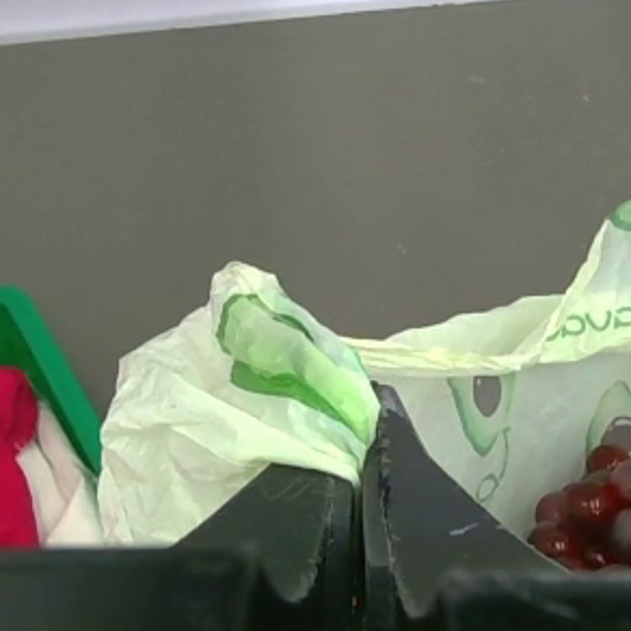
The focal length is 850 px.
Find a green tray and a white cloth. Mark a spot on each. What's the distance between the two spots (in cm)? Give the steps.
Green tray: at (1, 316), depth ≈ 41.9 cm
White cloth: at (57, 478), depth ≈ 38.9 cm
Offset across the image ≈ 8.4 cm
Depth offset = 41.9 - 38.9 = 3.0 cm
Distance = √(offset across the image² + depth offset²) = √(8.4² + 3.0²) = 8.9 cm
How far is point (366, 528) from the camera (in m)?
0.093
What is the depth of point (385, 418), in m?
0.131
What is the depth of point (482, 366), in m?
0.295
